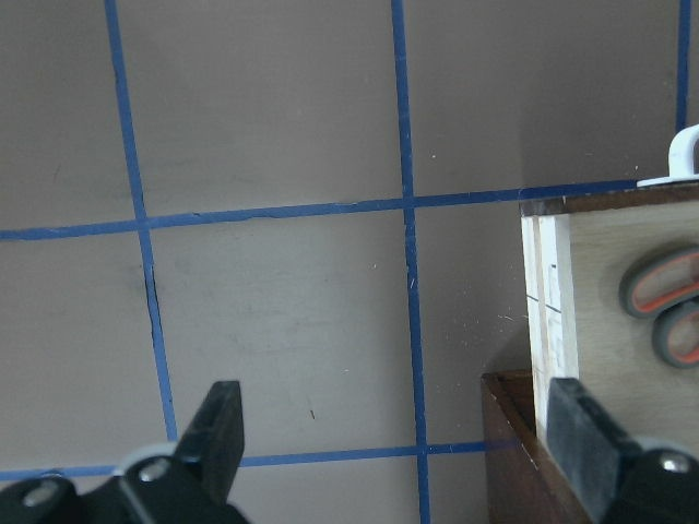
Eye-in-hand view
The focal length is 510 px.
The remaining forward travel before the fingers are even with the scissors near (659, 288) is 0.183 meters.
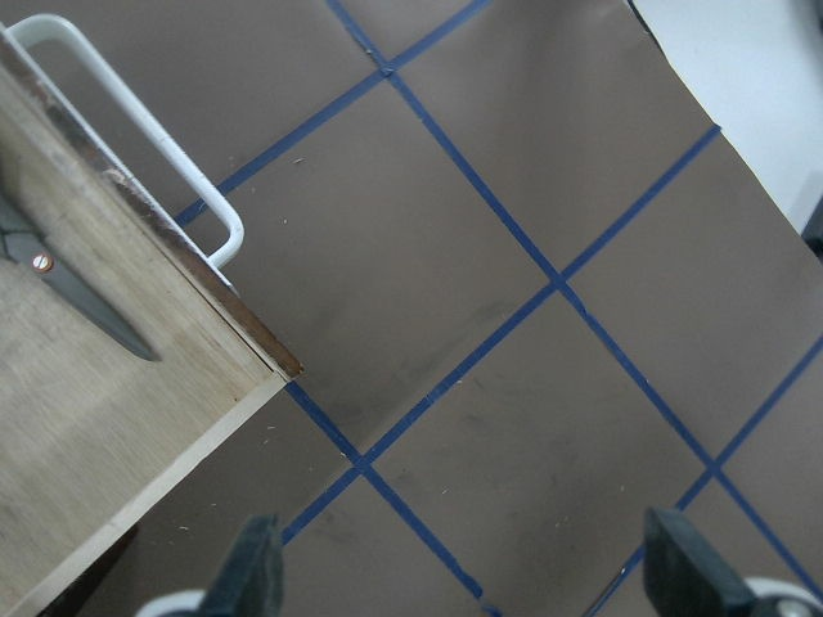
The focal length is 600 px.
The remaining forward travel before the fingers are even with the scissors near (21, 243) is 0.177 meters.
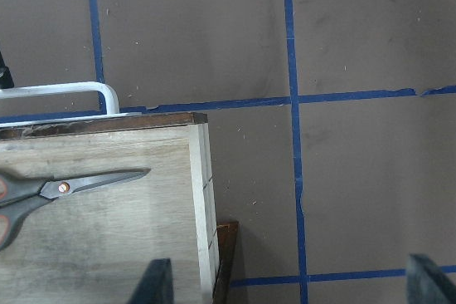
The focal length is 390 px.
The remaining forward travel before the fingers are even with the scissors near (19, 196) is 0.203 meters.
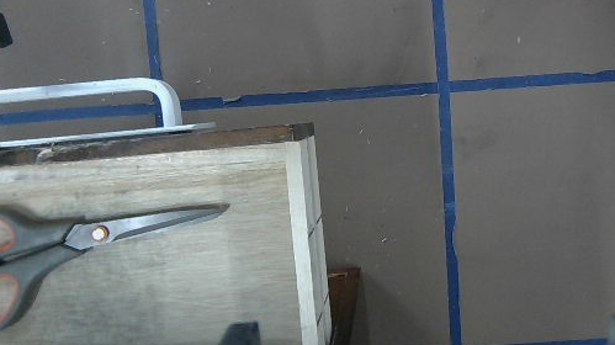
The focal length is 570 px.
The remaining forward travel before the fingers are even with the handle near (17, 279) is 0.200 meters.
